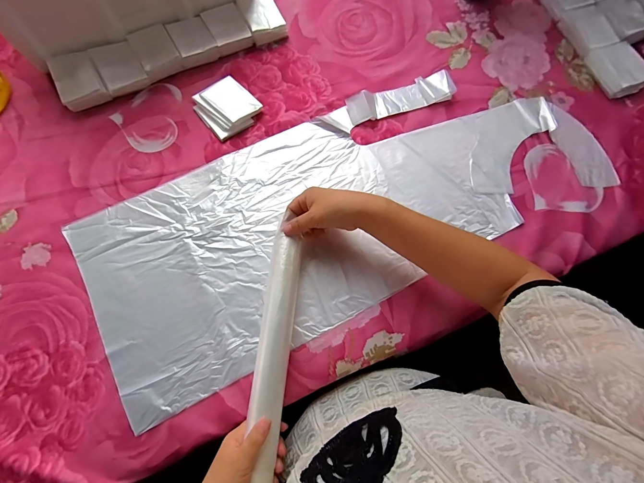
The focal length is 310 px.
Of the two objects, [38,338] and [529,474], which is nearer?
[529,474]

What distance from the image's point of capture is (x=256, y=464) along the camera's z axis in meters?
0.336

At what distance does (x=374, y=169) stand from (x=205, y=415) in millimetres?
418

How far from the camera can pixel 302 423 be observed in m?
0.410

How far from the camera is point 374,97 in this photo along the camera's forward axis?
513 mm

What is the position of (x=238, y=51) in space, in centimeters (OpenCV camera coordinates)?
(-14.8, -33.7, 54.5)

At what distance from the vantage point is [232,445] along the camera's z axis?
352 mm

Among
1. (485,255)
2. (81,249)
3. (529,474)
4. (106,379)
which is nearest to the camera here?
(529,474)

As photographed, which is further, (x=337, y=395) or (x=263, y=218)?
(x=263, y=218)

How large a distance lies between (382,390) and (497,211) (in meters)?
0.313

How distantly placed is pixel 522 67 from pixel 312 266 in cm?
50.8

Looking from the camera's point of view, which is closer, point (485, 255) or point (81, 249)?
point (485, 255)

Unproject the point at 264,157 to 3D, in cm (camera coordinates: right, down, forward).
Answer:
(-9.1, -13.4, 49.1)

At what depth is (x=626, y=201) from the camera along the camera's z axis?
471 millimetres

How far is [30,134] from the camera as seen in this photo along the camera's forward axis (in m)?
0.492

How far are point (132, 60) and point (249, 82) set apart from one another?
0.187m

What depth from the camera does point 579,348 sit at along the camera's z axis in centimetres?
24.7

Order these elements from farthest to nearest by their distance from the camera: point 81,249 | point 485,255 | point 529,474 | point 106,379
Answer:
point 81,249
point 106,379
point 485,255
point 529,474

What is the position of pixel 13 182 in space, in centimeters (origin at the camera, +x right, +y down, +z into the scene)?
(-46.8, -9.0, 46.7)

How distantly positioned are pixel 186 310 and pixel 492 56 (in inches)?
25.89

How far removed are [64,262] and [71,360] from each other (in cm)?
13.5

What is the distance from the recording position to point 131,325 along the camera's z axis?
16.53 inches

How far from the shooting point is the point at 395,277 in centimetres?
44.2
